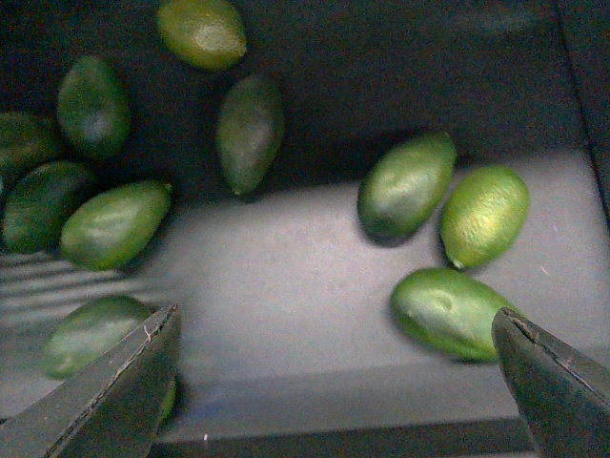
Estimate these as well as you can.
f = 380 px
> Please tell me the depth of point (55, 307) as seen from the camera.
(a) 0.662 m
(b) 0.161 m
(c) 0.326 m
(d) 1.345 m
(c)
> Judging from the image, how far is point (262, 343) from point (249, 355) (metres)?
0.014 m
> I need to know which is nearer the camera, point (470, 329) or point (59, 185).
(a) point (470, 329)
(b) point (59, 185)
(a)
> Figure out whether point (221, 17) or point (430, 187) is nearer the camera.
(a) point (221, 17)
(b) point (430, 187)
(b)
